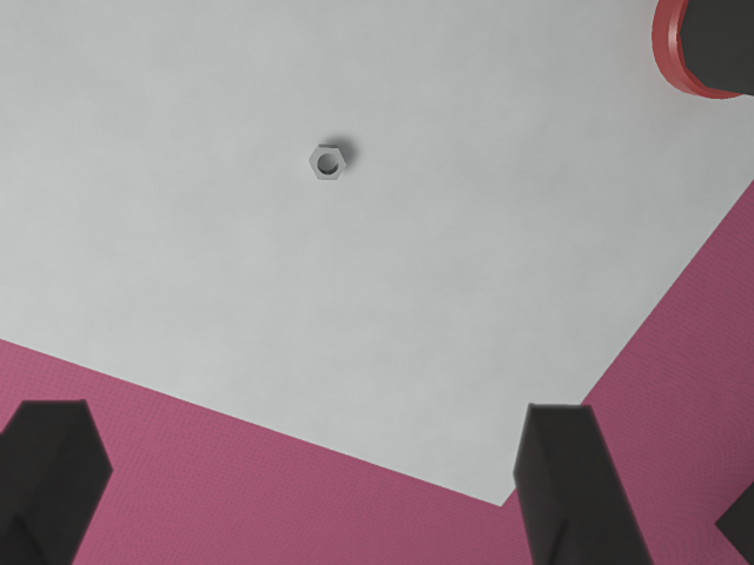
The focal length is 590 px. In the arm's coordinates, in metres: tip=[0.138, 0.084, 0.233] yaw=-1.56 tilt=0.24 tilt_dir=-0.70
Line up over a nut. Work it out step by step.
Nut: at (332, 172)
Spot straight below the gripper: (282, 128)
Error right in the picture ≈ 0.029 m
Error up in the picture ≈ -0.025 m
Picture right, in the arm's axes = (cos(yaw), sin(yaw)) = (cos(-1.56), sin(-1.56)) = (0.011, -1.000)
Picture up, in the arm's axes = (-sin(yaw), cos(yaw)) = (1.000, 0.011)
Move = error right × picture right + error up × picture up = 0.029 × (0.011, -1.000) + (-0.025) × (1.000, 0.011) = (-0.025, -0.029) m
Goal = tip + move = (0.138, 0.084) + (-0.025, -0.029) = (0.113, 0.055) m
Distance to move = √((-0.025)² + (-0.029)²) = 0.038 m
Already lined up (within 0.02 m)? 0.038 ≥ 0.02, so no
